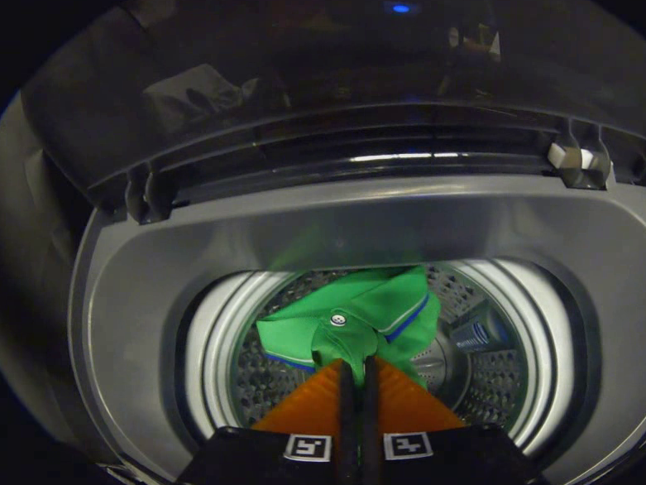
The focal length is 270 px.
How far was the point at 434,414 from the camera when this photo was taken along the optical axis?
2.82 inches

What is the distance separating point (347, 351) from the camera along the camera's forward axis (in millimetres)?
128

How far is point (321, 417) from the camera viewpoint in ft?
0.257

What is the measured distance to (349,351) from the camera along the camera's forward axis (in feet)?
0.420

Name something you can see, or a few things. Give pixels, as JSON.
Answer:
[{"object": "perforated steel drum", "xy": [484, 378]}]

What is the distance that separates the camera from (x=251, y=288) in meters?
0.176

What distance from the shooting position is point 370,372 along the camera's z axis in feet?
0.365

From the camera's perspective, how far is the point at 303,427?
0.072 meters
